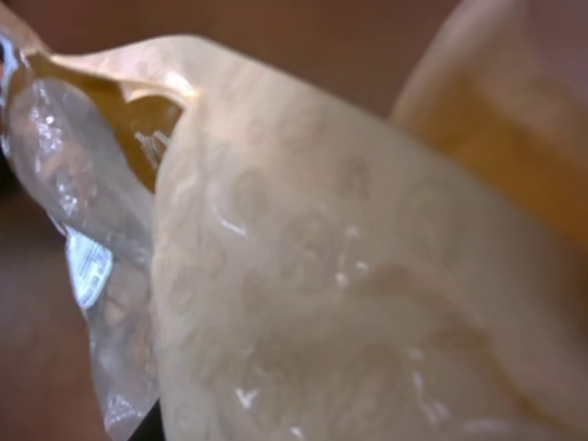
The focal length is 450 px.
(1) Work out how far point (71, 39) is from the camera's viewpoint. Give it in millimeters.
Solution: 380
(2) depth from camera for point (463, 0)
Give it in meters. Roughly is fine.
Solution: 0.25
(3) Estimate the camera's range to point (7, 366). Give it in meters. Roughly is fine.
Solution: 0.37
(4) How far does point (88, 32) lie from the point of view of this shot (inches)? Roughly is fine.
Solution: 15
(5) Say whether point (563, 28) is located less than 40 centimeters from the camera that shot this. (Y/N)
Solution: Y
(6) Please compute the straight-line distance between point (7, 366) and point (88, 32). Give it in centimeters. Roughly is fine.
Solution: 30
